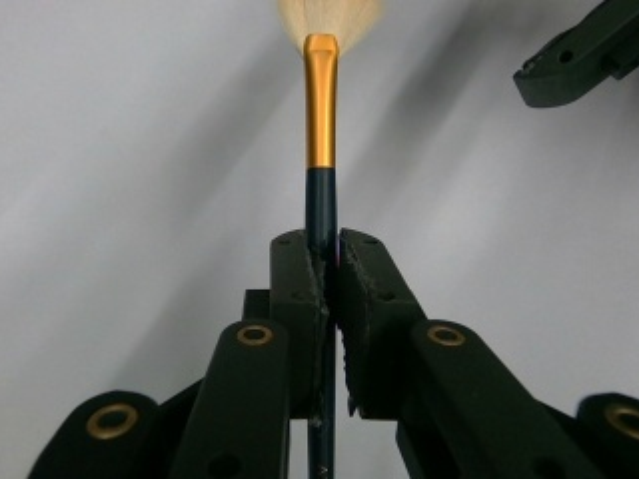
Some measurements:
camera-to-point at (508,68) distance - 0.215 m
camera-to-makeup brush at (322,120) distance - 0.094 m
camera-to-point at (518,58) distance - 0.218 m
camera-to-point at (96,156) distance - 0.174 m
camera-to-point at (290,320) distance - 0.072 m
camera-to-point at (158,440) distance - 0.055 m
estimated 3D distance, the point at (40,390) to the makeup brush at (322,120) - 0.136 m
